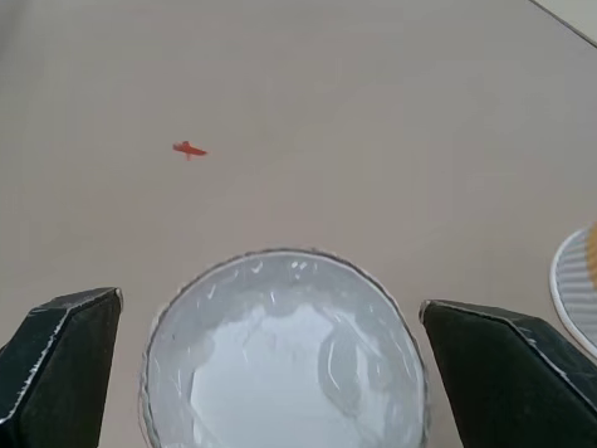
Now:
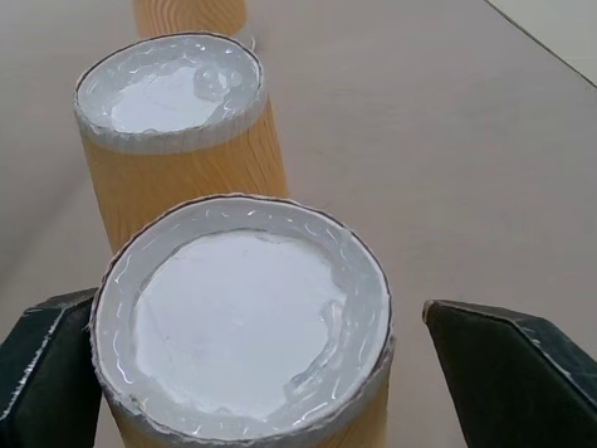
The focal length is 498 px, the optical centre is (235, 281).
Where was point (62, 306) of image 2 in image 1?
on the gripper
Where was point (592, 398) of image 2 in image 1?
on the gripper
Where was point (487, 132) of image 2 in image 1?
out of view
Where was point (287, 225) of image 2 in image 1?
moved
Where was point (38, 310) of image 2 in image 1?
on the gripper
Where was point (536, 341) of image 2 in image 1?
on the gripper
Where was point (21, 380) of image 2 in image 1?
on the gripper
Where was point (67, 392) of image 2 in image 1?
on the gripper
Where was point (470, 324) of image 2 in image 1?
on the gripper
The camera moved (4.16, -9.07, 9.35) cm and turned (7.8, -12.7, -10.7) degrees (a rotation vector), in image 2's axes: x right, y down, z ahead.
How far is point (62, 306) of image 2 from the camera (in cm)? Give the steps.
Match in image 1: it moves with the camera, so can't triangulate
Depth by eye ~ 8.3 cm
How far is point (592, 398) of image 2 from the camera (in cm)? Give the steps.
Match in image 1: it moves with the camera, so can't triangulate
Depth by eye ~ 6.1 cm
